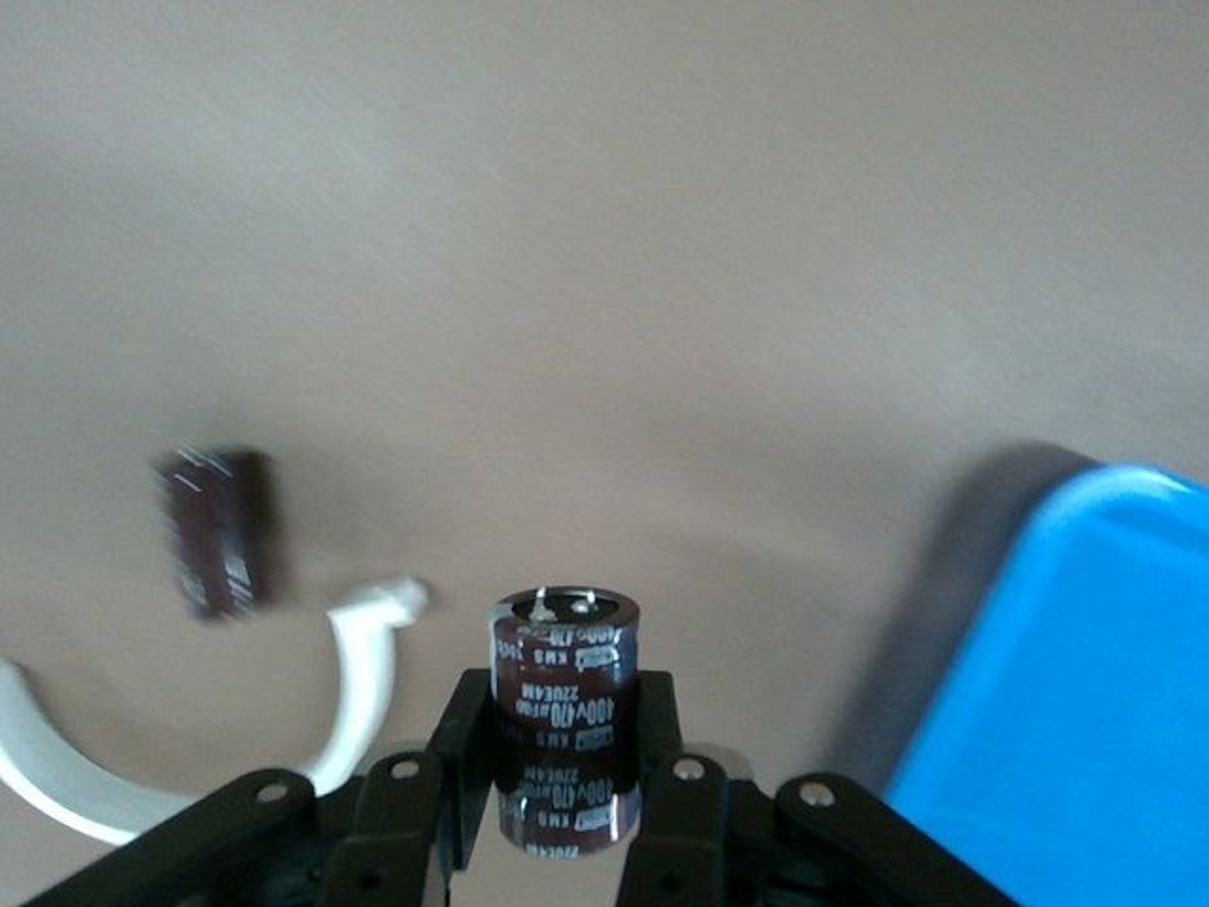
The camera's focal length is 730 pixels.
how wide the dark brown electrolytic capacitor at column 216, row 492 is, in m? About 0.037 meters
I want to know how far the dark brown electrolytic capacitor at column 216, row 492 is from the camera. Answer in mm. About 264 millimeters
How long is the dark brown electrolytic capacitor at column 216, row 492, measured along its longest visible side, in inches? About 2.4 inches
